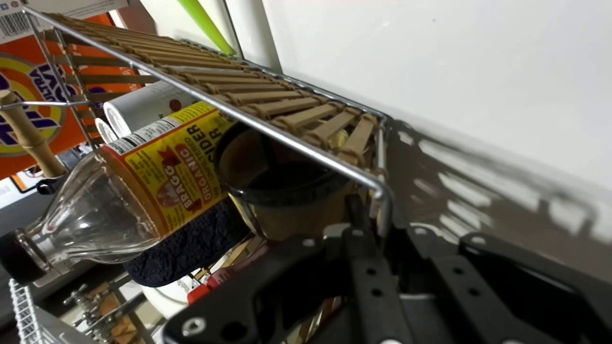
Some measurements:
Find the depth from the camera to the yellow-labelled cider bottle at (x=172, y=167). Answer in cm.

22.5

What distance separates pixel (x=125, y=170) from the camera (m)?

0.210

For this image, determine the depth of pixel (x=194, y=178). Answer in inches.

9.2

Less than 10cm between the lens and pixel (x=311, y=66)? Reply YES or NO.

NO.

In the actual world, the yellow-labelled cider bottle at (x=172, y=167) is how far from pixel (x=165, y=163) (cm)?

0.5

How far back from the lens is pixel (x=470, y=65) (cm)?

17.5

